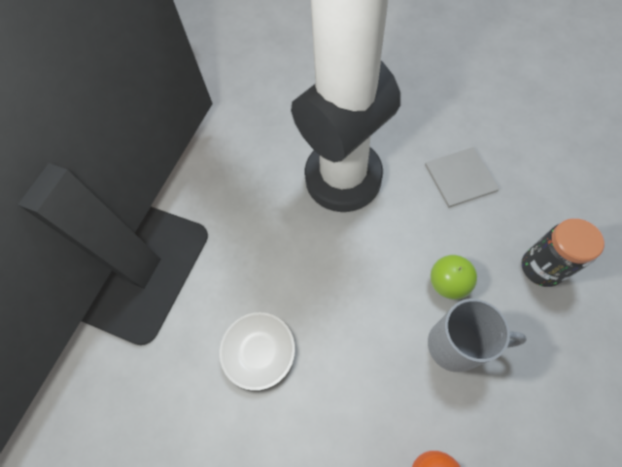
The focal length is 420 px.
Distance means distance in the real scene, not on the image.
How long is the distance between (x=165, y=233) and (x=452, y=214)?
493mm

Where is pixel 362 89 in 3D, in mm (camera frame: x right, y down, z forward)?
(61, -174, 503)

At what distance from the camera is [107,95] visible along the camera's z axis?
1.674 ft

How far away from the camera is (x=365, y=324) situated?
2.119 ft

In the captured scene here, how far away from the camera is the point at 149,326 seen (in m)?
0.653

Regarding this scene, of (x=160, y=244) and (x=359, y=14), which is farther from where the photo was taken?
(x=160, y=244)

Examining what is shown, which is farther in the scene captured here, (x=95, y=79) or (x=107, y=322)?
(x=107, y=322)

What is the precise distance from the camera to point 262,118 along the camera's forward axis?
0.825 meters

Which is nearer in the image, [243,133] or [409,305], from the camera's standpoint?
[409,305]

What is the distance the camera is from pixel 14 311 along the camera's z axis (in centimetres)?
48.0

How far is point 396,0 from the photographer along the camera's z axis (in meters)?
0.945

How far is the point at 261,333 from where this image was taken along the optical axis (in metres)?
0.645

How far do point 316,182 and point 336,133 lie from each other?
19.0 cm

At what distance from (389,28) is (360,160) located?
17.13 inches

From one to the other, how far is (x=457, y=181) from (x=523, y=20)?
0.448 metres

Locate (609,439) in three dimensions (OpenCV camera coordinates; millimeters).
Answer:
(404, 278, 564)

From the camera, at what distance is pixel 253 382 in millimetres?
605
